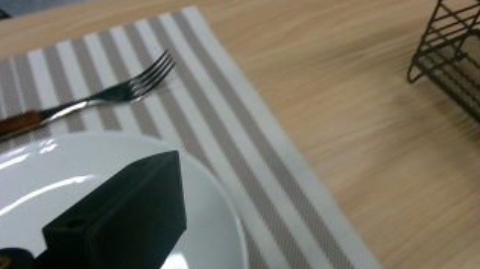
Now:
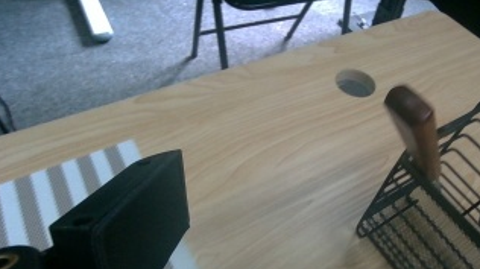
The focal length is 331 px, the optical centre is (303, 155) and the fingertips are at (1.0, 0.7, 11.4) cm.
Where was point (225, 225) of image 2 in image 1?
[283, 70]
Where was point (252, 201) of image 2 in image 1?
[307, 53]
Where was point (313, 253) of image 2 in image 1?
[367, 92]
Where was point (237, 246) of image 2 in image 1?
[296, 85]
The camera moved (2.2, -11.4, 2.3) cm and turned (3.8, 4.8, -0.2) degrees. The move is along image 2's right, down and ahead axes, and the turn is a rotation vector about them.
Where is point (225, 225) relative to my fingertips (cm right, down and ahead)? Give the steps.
Same point in image 1: (283, 70)
Lens distortion: small
With the camera's turn undone = (283, 70) rotated by (-3.8, -4.8, 0.2) degrees = (256, 92)
Disparity in y = 92 - 225 = -133 px
Pixels from centre = 92 - 155 = -63 px
Depth = (focal length * move down - pixels from centre * move ahead) / disparity = (331 * (-11.4) - (-63) * 2.3) / (-133) = (-3773.4 - (-144.9)) / (-133) = -3628.5 / (-133) = 27.3 cm
Right of the camera = (x - centre x) * depth / focal length = (225 - 303) * 27.3 / 331 = -6.4 cm
Down from the camera = (y - centre y) * depth / focal length = (225 - 155) * 27.3 / 331 = 5.8 cm
From the fingertips = (right, down, depth) - fingertips = (-6.4, 5.8, 27.3) - (1.0, 0.7, 11.4) = (-7.4, 5.1, 15.9) cm
Between the fingers? no
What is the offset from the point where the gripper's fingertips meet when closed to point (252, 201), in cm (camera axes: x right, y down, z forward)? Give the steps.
Same point in image 1: (307, 53)
Lens distortion: small
With the camera's turn undone = (307, 53) rotated by (-3.8, -4.8, 0.2) degrees = (280, 76)
Disparity in y = 76 - 201 = -125 px
Pixels from centre = 76 - 155 = -79 px
Depth = (focal length * move down - pixels from centre * move ahead) / disparity = (331 * (-11.4) - (-79) * 2.3) / (-125) = (-3773.4 - (-181.7)) / (-125) = -3591.7 / (-125) = 28.7 cm
Right of the camera = (x - centre x) * depth / focal length = (252 - 303) * 28.7 / 331 = -4.4 cm
Down from the camera = (y - centre y) * depth / focal length = (201 - 155) * 28.7 / 331 = 4.0 cm
From the fingertips = (right, down, depth) - fingertips = (-4.4, 4.0, 28.7) - (1.0, 0.7, 11.4) = (-5.4, 3.3, 17.3) cm
Between the fingers? no
